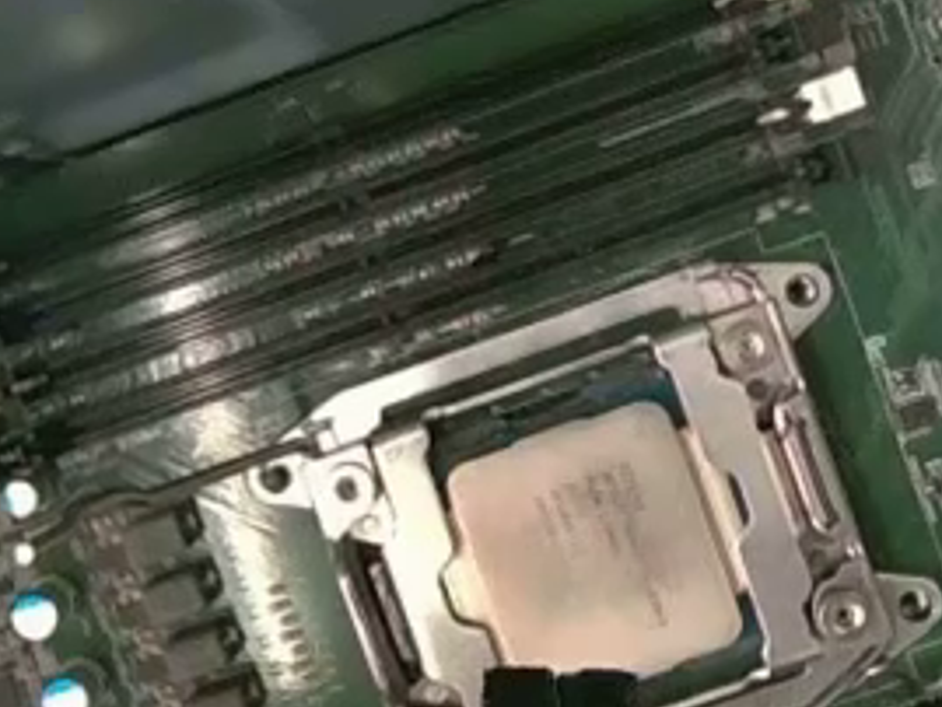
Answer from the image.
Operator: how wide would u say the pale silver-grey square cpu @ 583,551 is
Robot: 4.0 cm
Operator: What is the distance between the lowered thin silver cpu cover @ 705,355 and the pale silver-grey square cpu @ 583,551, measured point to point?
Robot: 3.8 cm
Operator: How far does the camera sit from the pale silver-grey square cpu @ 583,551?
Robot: 22.6 cm
